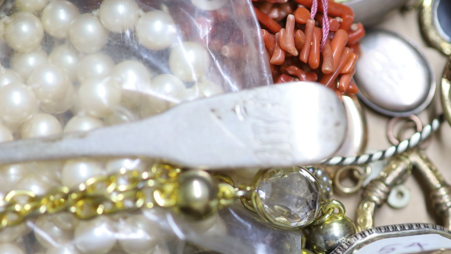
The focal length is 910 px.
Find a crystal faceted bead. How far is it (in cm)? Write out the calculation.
Position in the image: (288, 197)
Endpoints: (253, 189), (319, 205)
Span in pixels = √((319 − 253)² + (205 − 189)²) = 68 px
Physical span ≈ 1.3 cm
Depth = focal length × physical span / span in pixels = 910 × 1.3 / 68 = 17.4 cm
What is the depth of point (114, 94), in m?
0.157
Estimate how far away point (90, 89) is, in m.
0.156
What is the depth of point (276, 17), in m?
0.182
